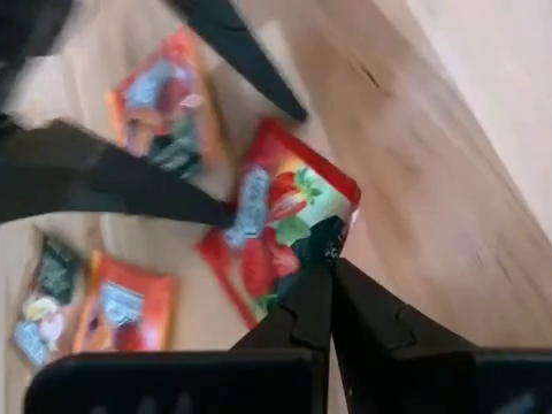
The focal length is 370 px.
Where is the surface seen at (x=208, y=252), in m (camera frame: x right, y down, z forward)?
(-0.027, 0.018, 0.154)

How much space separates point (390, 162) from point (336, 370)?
69 millimetres

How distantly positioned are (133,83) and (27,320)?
14.6 centimetres

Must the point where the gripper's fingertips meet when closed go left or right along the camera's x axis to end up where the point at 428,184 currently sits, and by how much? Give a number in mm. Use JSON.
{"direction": "right", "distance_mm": 28}

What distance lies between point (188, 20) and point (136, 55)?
0.301ft

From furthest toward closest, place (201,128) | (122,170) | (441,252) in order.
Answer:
1. (201,128)
2. (122,170)
3. (441,252)

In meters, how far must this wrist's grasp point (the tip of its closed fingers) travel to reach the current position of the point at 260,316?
0.042

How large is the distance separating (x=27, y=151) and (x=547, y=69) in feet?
0.508

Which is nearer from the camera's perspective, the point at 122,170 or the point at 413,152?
the point at 413,152

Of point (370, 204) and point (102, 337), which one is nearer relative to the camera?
point (370, 204)

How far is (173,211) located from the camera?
145 millimetres

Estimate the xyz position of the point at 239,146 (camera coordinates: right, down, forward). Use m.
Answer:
(-0.014, -0.024, 0.153)

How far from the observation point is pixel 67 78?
0.784 feet

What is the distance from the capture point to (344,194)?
0.405 ft

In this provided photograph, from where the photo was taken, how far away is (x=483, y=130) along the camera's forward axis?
10.2 centimetres

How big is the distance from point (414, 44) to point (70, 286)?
0.652 ft

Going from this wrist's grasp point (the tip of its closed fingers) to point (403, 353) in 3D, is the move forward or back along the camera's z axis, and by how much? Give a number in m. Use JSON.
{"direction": "back", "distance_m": 0.054}

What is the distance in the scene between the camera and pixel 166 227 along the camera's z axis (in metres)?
0.170

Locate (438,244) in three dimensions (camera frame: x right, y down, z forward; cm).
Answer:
(4.7, 1.1, 10.5)

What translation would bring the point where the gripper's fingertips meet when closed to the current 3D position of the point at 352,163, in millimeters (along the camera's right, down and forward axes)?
(8, -33, 15)

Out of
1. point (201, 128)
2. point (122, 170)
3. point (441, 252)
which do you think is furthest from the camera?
point (201, 128)

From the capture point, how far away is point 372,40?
0.408ft

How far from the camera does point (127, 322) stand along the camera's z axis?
6.76 inches

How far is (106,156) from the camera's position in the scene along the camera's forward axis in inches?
5.28

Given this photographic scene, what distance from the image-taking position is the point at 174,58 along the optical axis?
17.9 centimetres

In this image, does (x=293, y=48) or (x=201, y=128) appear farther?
(x=201, y=128)

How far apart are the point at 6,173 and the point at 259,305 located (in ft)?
0.297
